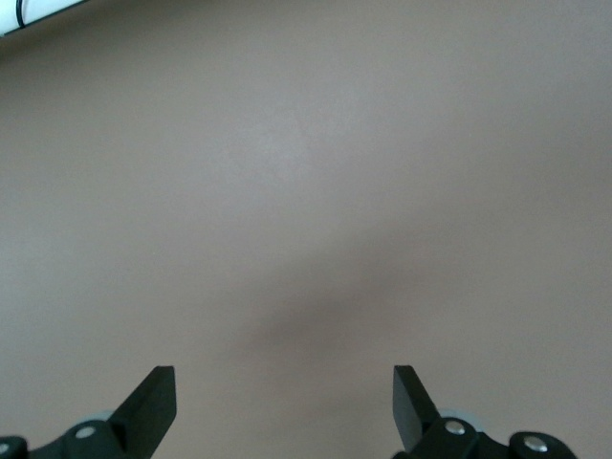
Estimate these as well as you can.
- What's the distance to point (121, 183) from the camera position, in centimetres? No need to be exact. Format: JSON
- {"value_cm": 52}
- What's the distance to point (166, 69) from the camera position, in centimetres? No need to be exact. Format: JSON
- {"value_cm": 50}
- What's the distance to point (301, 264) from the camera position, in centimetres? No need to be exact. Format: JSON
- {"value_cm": 53}
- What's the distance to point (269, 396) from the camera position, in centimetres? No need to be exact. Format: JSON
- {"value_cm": 56}
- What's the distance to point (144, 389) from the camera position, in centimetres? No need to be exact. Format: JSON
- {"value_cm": 13}
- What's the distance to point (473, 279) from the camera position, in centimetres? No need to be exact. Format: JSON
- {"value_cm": 53}
